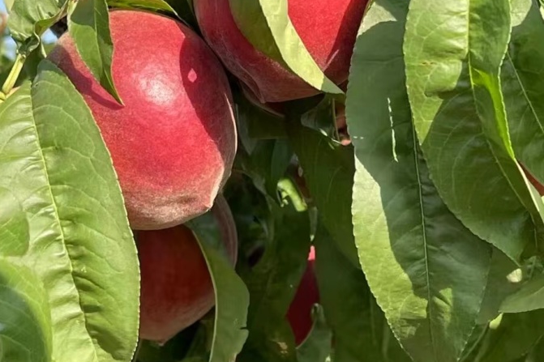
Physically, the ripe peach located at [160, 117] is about 0.074 m in length.
